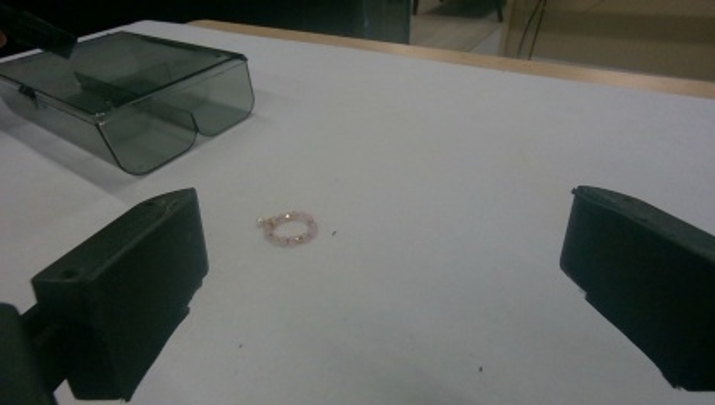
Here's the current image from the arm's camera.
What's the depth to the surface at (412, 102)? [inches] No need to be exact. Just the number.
13
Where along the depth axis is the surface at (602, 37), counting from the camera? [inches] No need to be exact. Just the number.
47
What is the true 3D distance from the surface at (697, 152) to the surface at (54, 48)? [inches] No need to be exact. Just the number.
20
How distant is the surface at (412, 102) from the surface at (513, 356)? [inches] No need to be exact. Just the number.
9
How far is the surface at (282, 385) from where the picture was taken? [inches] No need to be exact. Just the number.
5
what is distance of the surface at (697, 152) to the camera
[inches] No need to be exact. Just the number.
9
